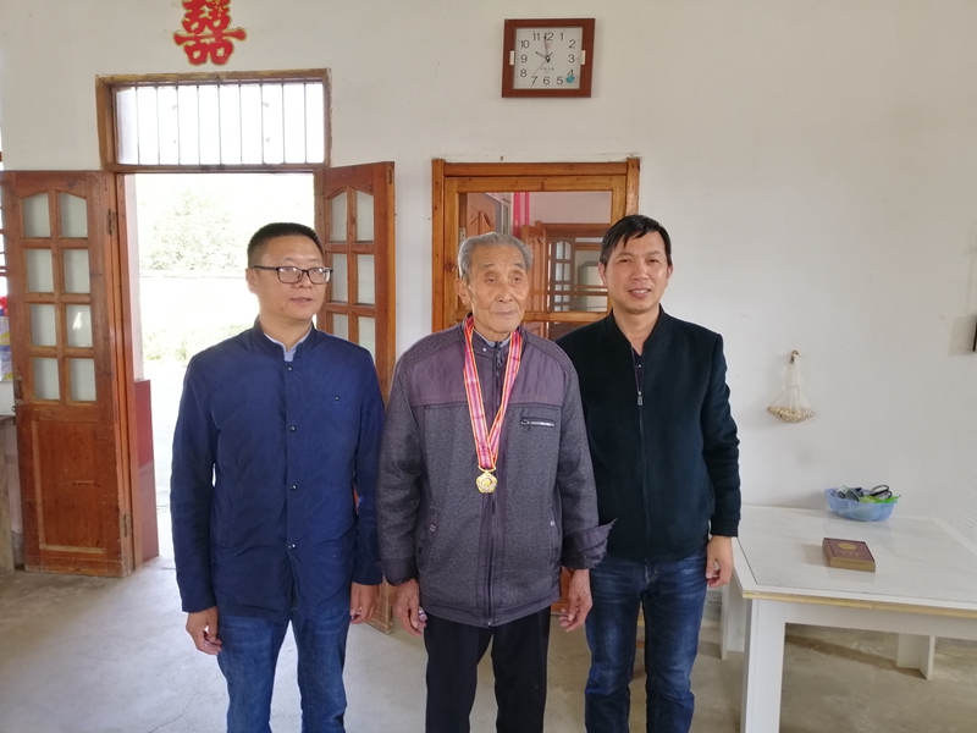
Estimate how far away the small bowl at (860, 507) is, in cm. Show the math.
Opposite edges: (825, 493), (894, 505)
Physical size ≈ 29.1 cm
Size in pixels = √((894 − 825)² + (505 − 493)²) = 70 px
Focal length ≈ 730 px
Distance from the camera = focal length × physical size ÷ size in pixels = 730 × 29.1 ÷ 70 = 303.5 cm
